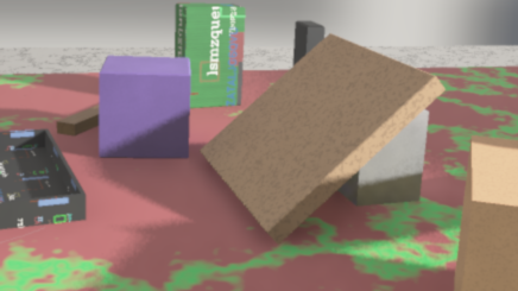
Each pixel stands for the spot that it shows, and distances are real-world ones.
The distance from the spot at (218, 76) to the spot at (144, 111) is 13.4 cm.
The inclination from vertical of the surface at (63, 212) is 0°.
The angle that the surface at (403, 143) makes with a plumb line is 0°.
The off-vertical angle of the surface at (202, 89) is 0°.
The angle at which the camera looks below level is 17°.
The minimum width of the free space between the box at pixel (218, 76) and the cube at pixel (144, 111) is 6.6 cm.
